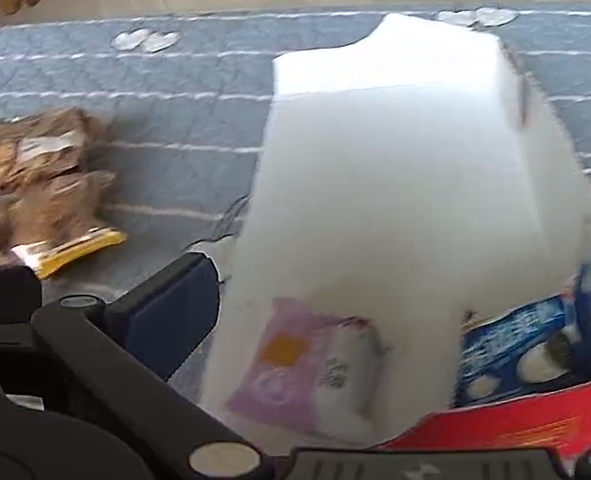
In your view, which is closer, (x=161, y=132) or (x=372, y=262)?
(x=372, y=262)

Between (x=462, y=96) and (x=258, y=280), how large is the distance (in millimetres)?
187

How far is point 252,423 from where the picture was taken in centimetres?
27.4

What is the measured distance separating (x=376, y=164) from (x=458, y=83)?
3.84 inches

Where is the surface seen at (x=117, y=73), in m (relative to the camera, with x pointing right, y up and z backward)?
(-0.155, 0.134, -0.561)

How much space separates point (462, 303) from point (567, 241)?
5.8 centimetres

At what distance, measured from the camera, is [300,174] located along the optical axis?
402 millimetres

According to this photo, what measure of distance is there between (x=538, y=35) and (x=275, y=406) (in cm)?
36.4

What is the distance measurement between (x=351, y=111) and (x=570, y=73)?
156mm

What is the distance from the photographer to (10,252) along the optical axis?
1.189 feet

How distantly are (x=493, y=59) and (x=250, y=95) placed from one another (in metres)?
0.177

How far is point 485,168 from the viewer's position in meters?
0.367

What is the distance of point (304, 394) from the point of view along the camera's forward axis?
270 mm

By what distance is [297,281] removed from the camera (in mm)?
334

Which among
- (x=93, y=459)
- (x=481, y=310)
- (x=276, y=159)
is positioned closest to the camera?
(x=93, y=459)

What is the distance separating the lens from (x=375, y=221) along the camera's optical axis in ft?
1.154

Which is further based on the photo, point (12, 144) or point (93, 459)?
point (12, 144)

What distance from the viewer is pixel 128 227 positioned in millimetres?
398

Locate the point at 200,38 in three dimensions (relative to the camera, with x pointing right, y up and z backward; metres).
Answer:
(-0.088, 0.174, -0.585)

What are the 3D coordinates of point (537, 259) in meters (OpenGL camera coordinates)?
(0.111, -0.011, -0.305)

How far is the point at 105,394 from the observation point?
0.076 m

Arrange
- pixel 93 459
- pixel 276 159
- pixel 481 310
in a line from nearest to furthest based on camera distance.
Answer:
pixel 93 459
pixel 481 310
pixel 276 159

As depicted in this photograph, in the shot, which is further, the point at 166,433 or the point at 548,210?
the point at 548,210
